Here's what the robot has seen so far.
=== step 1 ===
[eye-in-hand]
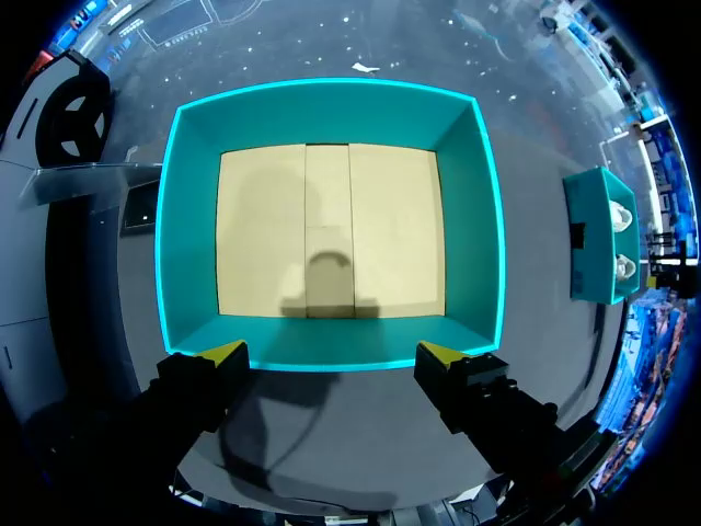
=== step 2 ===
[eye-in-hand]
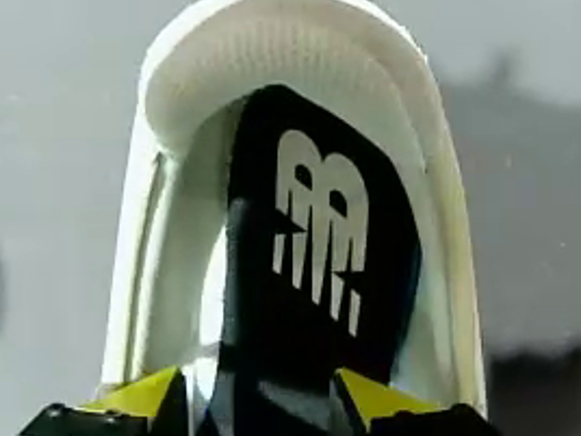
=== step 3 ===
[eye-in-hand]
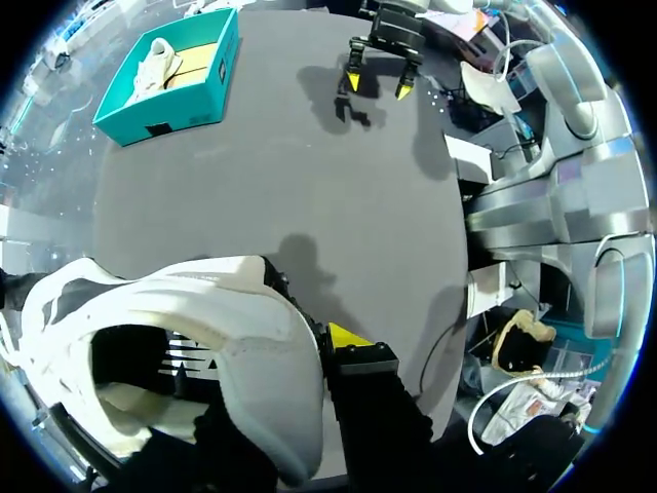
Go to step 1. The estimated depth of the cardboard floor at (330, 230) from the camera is 0.330 m.
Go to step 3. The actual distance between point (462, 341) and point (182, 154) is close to 0.864 m.
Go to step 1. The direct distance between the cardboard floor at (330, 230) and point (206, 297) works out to 0.206 m.
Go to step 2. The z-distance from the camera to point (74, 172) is 0.185 m.
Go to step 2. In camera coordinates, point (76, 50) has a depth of 0.181 m.
